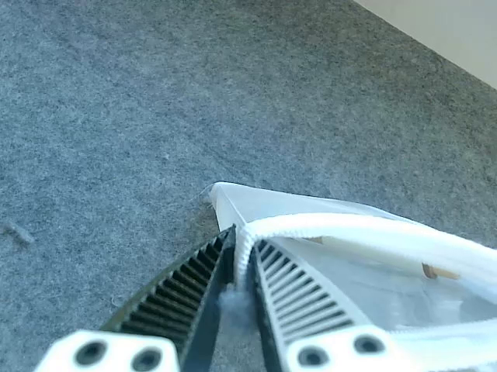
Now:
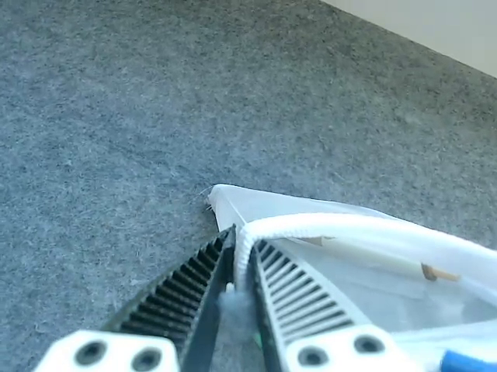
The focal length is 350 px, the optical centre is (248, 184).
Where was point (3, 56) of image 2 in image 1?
[128, 50]
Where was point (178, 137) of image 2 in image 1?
[266, 151]
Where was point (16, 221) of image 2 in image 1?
[114, 198]
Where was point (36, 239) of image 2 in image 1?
[127, 218]
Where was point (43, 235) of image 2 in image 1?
[134, 216]
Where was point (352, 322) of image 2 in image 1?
on the gripper
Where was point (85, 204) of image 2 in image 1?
[174, 197]
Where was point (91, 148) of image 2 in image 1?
[188, 146]
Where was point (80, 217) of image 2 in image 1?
[168, 207]
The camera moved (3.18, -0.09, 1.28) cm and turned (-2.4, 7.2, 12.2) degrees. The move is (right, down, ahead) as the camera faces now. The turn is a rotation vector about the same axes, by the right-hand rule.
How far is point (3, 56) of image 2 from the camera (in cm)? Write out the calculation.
Same point in image 1: (128, 50)
Lens distortion: small
Corrected for the turn = (128, 50) rotated by (2.4, -7.2, -12.2) degrees = (44, 60)
Shift in x = 44 - 3 = 41 px
Pixels from centre = 44 - 248 = -204 px
Depth = (focal length × move right - pixels from centre × move ahead) / shift = (350 × 3.18 - (-204) × 1.28) / 41 = (1113 - (-261.12)) / 41 = 1374.12 / 41 = 33.5 cm
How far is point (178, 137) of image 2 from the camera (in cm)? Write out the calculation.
Same point in image 1: (266, 151)
Lens distortion: small
Corrected for the turn = (266, 151) rotated by (2.4, -7.2, -12.2) degrees = (213, 138)
Shift in x = 213 - 178 = 35 px
Pixels from centre = 213 - 248 = -35 px
Depth = (focal length × move right - pixels from centre × move ahead) / shift = (350 × 3.18 - (-35) × 1.28) / 35 = (1113 - (-44.8)) / 35 = 1157.8 / 35 = 33.1 cm
